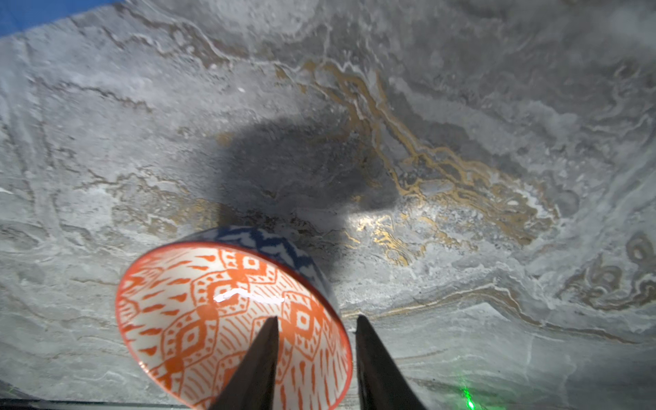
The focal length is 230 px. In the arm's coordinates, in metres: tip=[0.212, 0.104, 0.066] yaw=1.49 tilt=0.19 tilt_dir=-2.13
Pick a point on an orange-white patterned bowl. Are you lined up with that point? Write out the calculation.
Orange-white patterned bowl: at (201, 291)
Spot straight below the gripper: (329, 246)
Error right in the image ~ -0.076 m
Error up in the image ~ -0.021 m
Image right, in the arm's axes = (cos(yaw), sin(yaw)) = (cos(1.49), sin(1.49)) = (0.081, 0.997)
Image up, in the arm's axes = (-sin(yaw), cos(yaw)) = (-0.997, 0.081)
Move = error right * image right + error up * image up = -0.076 * (0.081, 0.997) + (-0.021) * (-0.997, 0.081) = (0.015, -0.077) m
Target = tip + move = (0.212, 0.104) + (0.015, -0.077) = (0.227, 0.027) m
Length of the move = sqrt(0.015**2 + (-0.077)**2) = 0.078 m
Lined up (within 0.02 m)? 0.078 >= 0.02, so no
